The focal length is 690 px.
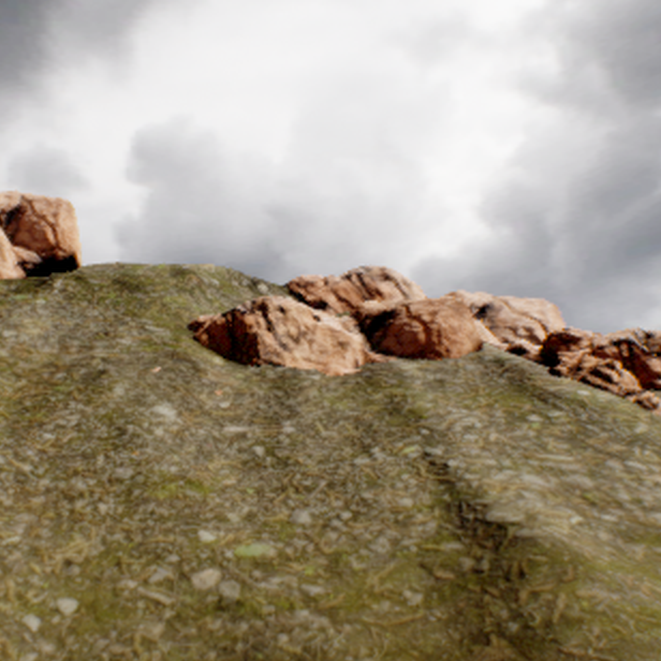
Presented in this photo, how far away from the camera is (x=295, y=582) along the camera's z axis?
2797cm

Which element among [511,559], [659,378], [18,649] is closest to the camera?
[18,649]

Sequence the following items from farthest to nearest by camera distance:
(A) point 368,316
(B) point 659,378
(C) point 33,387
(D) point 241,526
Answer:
(A) point 368,316 → (B) point 659,378 → (C) point 33,387 → (D) point 241,526

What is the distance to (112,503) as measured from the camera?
3385cm

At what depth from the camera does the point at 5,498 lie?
1318 inches

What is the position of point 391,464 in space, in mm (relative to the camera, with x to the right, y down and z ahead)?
(3060, 7297, 37718)

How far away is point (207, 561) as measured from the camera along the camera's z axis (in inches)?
1163

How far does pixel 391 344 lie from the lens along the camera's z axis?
59583 millimetres

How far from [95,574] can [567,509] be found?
20.8m

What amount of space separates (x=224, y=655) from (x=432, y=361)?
35.5 m

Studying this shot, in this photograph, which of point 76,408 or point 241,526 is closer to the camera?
point 241,526

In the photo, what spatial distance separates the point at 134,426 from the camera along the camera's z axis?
41842mm

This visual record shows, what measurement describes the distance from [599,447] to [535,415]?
15.9ft

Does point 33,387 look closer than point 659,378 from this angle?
Yes

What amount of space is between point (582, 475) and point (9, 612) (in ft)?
89.7

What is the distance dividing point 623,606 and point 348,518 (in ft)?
40.7

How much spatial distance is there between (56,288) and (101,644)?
51731 millimetres

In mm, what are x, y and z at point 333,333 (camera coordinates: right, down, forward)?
(-70, 373, 59835)

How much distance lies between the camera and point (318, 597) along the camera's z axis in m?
26.9

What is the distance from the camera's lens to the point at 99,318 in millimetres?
64850

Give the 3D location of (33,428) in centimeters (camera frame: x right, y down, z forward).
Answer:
(-1877, 620, 4114)

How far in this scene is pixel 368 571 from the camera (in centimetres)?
2840
